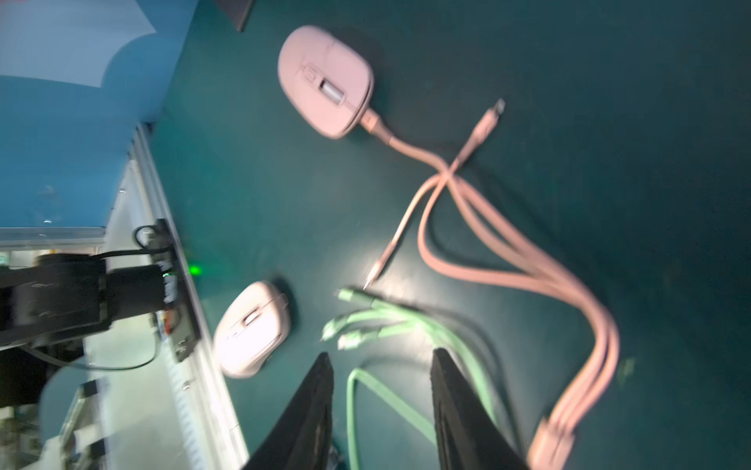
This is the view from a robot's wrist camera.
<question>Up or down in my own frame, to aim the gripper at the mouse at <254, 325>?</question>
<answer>down</answer>
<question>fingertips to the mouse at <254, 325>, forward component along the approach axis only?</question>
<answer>4.3 inches</answer>
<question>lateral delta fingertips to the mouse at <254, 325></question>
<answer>4.4 inches to the left</answer>
